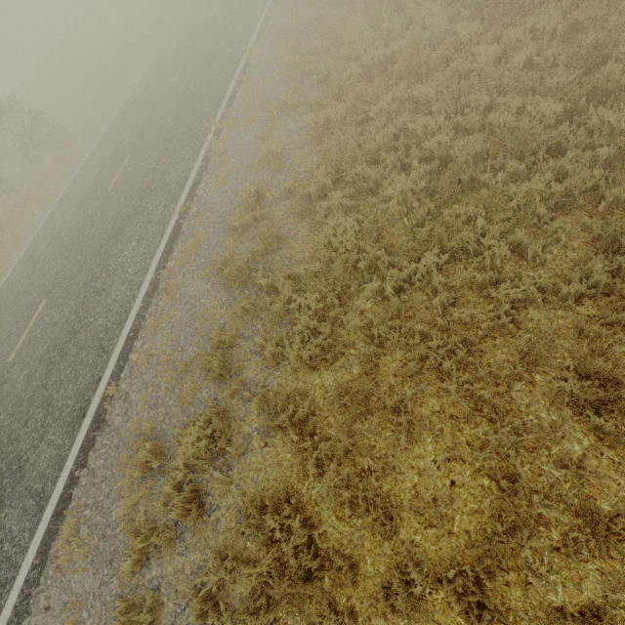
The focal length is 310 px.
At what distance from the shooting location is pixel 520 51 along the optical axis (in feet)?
19.3

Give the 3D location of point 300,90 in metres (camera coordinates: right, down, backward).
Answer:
(-0.35, -6.37, -8.95)

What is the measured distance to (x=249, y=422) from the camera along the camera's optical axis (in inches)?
189

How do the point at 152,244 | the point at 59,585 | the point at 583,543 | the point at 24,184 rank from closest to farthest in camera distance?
the point at 583,543 → the point at 59,585 → the point at 152,244 → the point at 24,184

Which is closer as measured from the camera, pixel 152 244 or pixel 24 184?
pixel 152 244

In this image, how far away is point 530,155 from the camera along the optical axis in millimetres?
5098

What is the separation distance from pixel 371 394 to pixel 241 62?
12.6m

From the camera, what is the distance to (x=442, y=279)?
437 cm

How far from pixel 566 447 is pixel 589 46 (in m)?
6.43

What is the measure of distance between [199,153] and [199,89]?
13.8ft

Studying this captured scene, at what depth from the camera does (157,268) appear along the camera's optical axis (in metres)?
7.38

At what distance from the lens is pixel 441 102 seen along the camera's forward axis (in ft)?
19.7

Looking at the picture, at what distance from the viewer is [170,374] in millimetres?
5691

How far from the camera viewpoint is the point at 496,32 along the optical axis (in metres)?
6.68

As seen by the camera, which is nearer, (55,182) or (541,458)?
(541,458)

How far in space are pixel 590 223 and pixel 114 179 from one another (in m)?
12.5

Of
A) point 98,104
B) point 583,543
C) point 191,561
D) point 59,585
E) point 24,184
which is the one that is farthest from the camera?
point 98,104

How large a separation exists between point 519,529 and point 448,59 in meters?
8.72

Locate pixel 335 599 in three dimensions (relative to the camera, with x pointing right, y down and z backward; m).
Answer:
(0.26, 3.24, -3.53)

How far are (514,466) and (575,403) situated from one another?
1073 millimetres

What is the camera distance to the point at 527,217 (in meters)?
4.61

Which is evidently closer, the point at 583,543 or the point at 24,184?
the point at 583,543

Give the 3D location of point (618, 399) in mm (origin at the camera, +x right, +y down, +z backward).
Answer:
(3132, 894, -3197)
